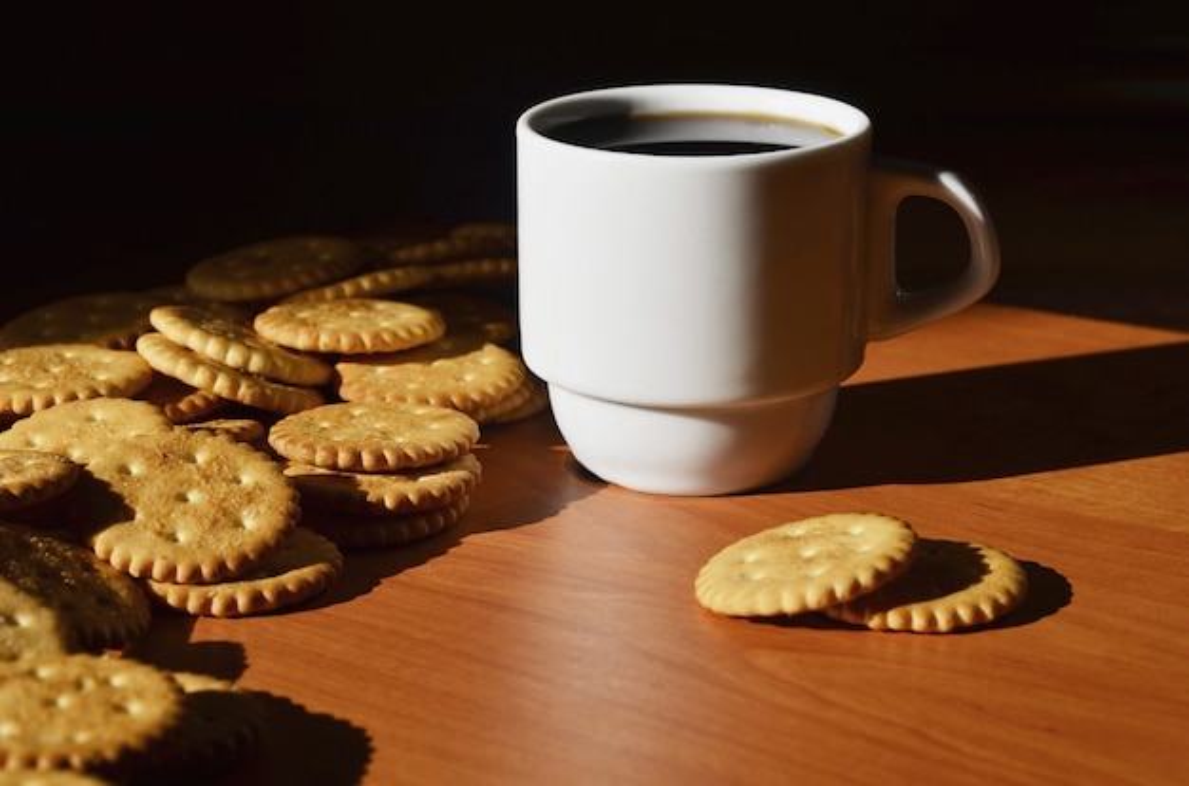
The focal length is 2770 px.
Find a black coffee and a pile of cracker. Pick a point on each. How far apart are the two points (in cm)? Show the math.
Black coffee: pixel (692, 135), depth ≈ 65.1 cm
Pile of cracker: pixel (861, 574), depth ≈ 56.0 cm
Offset across the image ≈ 10.2 cm
Depth offset = 65.1 - 56.0 = 9.1 cm
Distance = sqrt(offset across the image^2 + depth offset^2) = sqrt(10.2^2 + 9.1^2) = 13.7 cm
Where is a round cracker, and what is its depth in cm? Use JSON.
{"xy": [806, 564], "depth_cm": 57.5}
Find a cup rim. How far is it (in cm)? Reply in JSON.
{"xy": [696, 101], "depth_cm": 65.6}
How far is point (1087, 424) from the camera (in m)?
0.687
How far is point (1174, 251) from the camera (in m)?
0.825
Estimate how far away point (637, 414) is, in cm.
62.7
